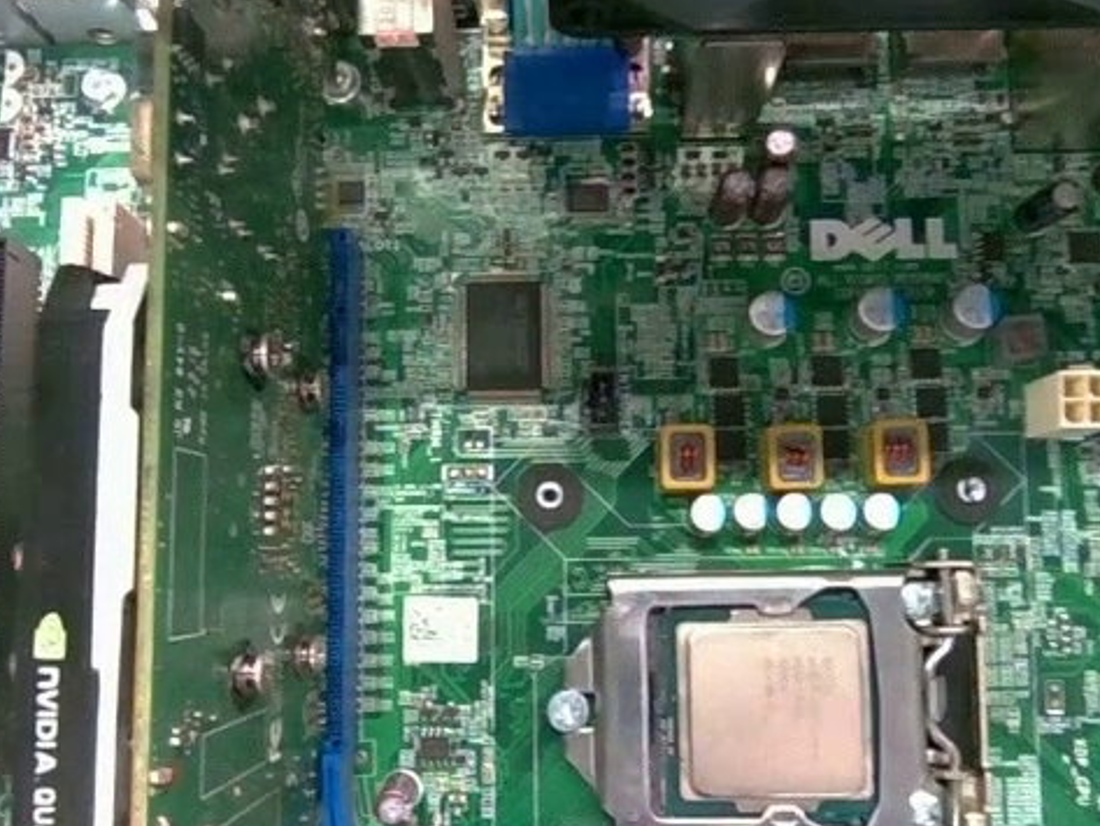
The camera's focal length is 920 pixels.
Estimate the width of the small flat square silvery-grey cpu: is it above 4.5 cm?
No.
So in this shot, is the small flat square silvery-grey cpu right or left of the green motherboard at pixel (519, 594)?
Right.
